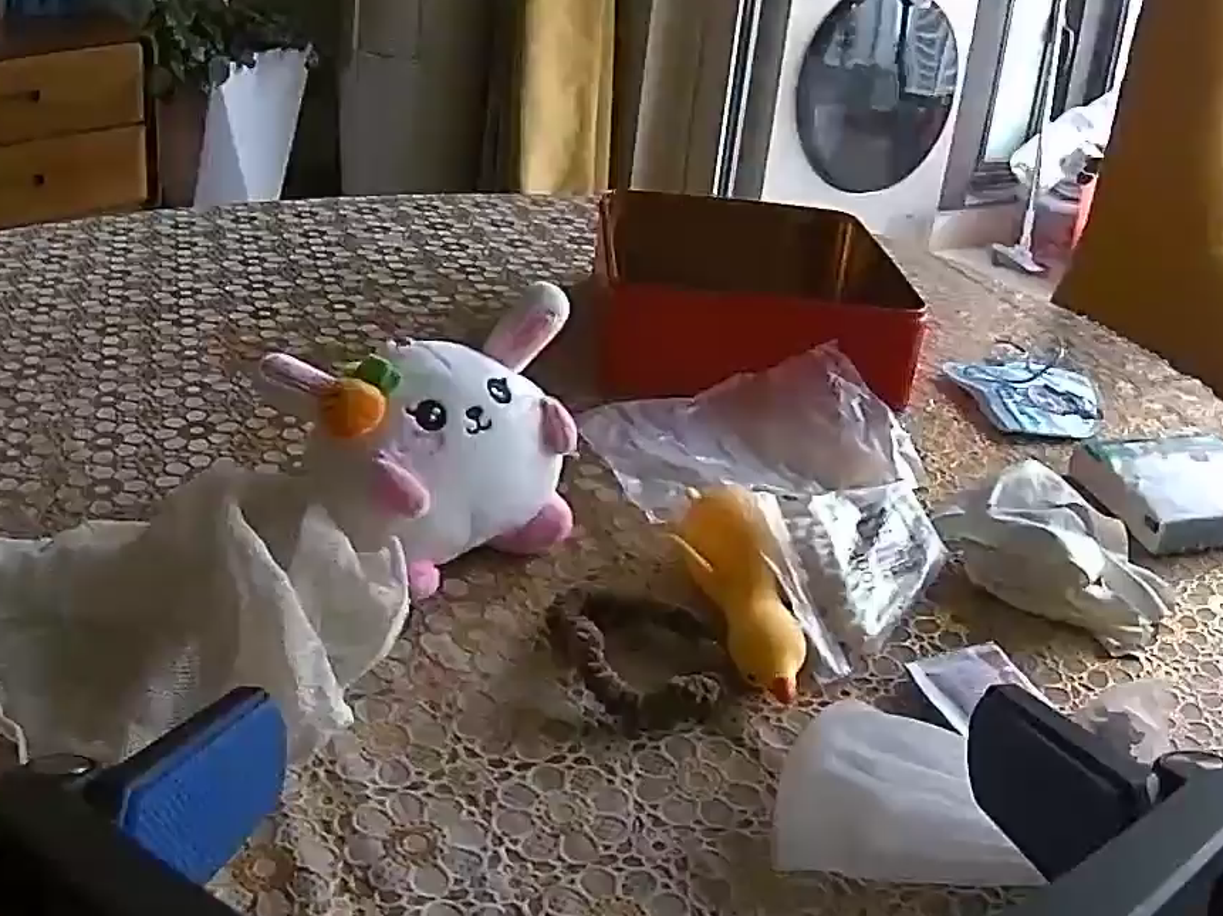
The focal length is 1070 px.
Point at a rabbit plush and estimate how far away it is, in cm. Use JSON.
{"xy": [438, 448], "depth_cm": 38.4}
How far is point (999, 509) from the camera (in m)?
0.460
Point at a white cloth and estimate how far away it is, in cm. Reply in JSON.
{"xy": [90, 639], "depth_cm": 35.5}
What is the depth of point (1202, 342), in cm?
91.1
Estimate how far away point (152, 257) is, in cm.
68.3
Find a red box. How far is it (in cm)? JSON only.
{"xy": [800, 267], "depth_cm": 72.8}
